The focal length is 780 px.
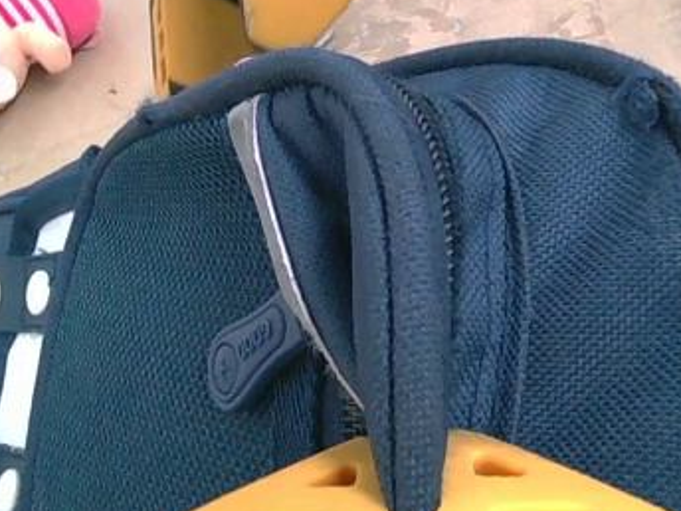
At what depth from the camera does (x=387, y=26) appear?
558 millimetres

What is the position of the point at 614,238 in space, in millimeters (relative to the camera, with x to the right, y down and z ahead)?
(40, -2, 110)

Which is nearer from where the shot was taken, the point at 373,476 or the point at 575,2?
the point at 373,476

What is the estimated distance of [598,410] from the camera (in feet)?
0.34

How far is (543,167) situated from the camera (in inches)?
4.52

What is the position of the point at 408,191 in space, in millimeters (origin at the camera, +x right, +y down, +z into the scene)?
(8, -7, 87)

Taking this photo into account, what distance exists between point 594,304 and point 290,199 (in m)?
0.04

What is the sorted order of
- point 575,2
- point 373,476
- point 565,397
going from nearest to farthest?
point 373,476
point 565,397
point 575,2

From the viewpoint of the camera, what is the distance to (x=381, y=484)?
0.08m

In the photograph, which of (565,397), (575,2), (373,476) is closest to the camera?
(373,476)

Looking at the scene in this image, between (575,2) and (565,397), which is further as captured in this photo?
(575,2)

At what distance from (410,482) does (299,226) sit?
4.3cm

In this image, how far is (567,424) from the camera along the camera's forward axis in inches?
4.07

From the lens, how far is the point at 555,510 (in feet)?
0.24

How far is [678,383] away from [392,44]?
472 mm

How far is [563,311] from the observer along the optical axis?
0.357 ft

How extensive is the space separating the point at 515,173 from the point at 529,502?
5.5cm

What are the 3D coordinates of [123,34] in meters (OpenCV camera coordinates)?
(-0.176, -0.181, 0.635)

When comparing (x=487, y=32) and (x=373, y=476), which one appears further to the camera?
(x=487, y=32)

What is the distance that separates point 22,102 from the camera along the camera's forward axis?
0.60 m

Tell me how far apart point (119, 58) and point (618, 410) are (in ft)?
1.90

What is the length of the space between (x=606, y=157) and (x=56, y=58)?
0.55 meters

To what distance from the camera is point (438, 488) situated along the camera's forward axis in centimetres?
7.6
